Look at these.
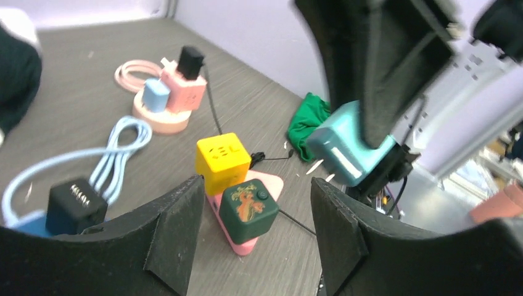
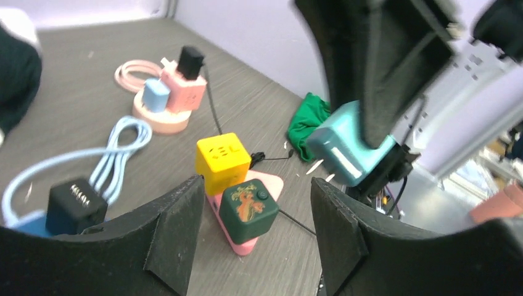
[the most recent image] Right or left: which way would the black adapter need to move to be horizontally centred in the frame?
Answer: Right.
